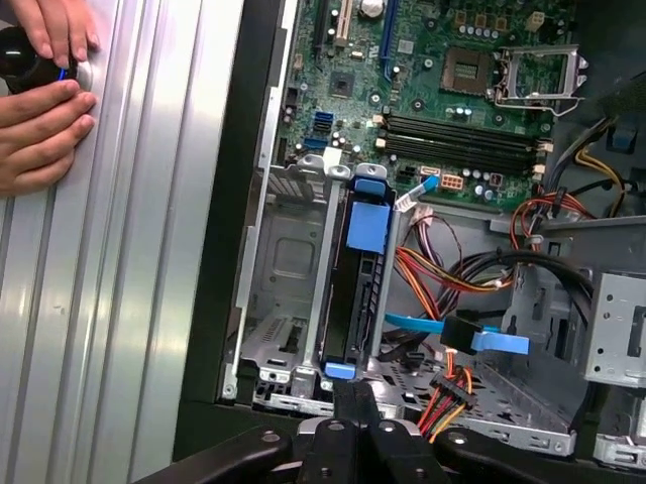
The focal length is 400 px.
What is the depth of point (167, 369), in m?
0.387
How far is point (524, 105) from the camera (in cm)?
35.8
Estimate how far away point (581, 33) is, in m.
0.349
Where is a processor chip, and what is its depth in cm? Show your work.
Location: (465, 75)
Opposite edges: (444, 67), (489, 76)
Apparent span = sqrt((489 - 444)^2 + (76 - 67)^2) = 46 px
Real span ≈ 4.1 cm
Distance = focal length * real span / apparent span = 400 * 4.1 / 46 = 35.7 cm
